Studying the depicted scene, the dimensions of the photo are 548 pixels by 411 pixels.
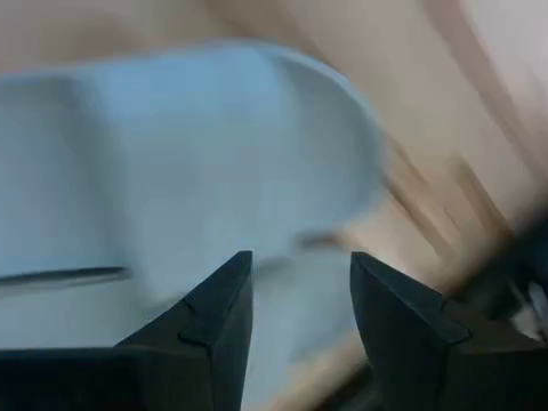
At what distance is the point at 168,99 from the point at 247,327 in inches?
5.07

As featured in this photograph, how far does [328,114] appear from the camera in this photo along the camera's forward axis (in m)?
0.207

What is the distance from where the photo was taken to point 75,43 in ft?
0.522

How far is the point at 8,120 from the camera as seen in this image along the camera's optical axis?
165 millimetres

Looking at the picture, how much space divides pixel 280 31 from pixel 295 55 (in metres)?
0.014

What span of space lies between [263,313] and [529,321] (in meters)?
0.211

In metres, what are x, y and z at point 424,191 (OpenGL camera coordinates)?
(0.102, 0.010, -0.252)

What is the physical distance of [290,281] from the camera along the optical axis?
0.840 ft

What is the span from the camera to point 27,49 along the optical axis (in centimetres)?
15.6

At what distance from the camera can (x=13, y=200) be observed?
0.590 ft

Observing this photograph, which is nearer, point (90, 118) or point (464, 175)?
point (90, 118)

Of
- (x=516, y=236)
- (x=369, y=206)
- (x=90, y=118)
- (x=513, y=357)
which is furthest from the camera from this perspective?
(x=516, y=236)

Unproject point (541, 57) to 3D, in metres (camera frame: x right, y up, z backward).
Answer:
(0.167, 0.092, -0.229)

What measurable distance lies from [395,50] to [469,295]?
20.6 centimetres

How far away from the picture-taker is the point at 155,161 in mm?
192

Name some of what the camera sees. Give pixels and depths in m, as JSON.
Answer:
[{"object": "grey slide", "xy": [140, 171], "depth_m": 0.192}]

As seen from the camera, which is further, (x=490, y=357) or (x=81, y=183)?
(x=81, y=183)

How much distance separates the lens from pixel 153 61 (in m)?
0.170
